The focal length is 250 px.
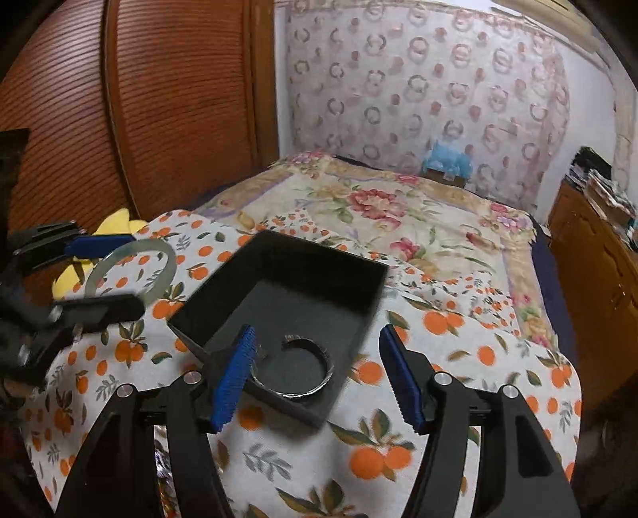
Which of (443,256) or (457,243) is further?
(457,243)

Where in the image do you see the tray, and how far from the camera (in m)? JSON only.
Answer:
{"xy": [319, 254], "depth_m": 0.215}

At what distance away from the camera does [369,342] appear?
0.668 ft

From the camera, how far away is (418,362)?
0.088 metres

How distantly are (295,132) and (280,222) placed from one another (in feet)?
5.300

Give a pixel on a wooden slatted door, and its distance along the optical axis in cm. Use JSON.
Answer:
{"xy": [160, 99], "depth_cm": 60.2}

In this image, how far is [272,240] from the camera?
22.9 cm

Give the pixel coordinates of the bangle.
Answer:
(160, 248)

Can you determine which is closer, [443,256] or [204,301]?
[204,301]

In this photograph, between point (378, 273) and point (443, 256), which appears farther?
point (443, 256)

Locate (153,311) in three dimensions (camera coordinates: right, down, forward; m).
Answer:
(-0.183, 0.048, 0.227)

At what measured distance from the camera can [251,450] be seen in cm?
13.6

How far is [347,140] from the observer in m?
1.852

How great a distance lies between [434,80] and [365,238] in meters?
1.498

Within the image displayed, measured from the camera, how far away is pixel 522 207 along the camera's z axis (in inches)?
53.74

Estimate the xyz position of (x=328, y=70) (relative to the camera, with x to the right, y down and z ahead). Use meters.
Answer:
(0.086, -1.593, 1.499)

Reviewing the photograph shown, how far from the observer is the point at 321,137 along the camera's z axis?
1.935m

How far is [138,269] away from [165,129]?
0.747 metres

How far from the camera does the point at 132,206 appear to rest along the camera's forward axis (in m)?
0.712

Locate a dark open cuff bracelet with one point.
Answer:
[325,362]

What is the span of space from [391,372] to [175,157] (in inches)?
40.96
